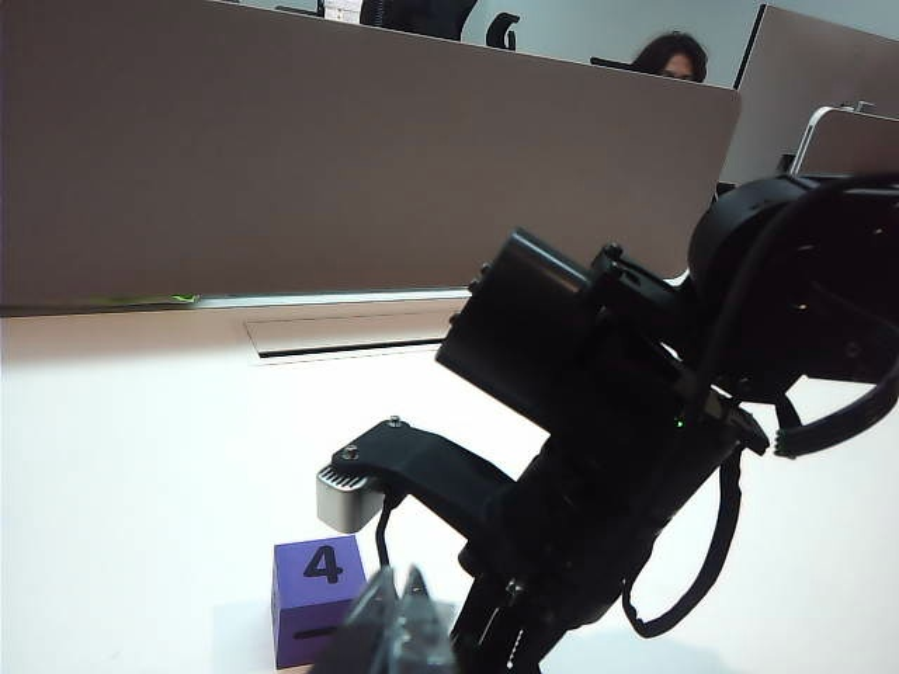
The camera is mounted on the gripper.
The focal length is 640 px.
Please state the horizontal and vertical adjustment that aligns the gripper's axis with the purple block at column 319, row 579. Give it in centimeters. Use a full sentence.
The in-plane displacement from the gripper axis to the purple block at column 319, row 579 amounts to 7.6cm left and 22.8cm down.
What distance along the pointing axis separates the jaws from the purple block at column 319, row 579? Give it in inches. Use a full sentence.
In the pointing direction, the distance still to close between the jaws and the purple block at column 319, row 579 is 7.7in.
